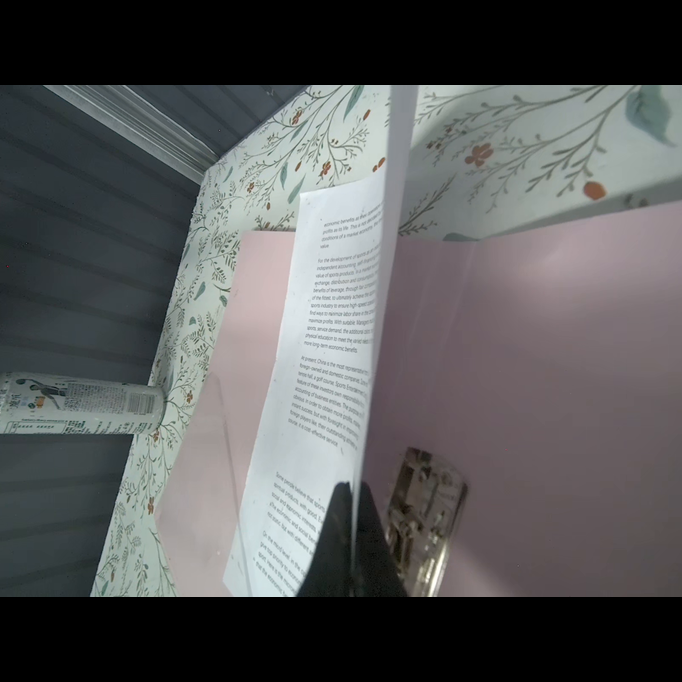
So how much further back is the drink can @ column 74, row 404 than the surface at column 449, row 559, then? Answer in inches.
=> 7.5
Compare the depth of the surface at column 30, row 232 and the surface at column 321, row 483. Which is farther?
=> surface at column 30, row 232
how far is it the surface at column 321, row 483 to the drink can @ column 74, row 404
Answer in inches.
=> 11.8
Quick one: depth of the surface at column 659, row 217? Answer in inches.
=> 4.0
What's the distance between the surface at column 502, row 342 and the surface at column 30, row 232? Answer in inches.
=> 22.1
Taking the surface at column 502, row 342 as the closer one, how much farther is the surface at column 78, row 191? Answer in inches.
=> 11.5
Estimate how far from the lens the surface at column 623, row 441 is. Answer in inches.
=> 3.8
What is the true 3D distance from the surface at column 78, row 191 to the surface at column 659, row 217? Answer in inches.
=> 24.0
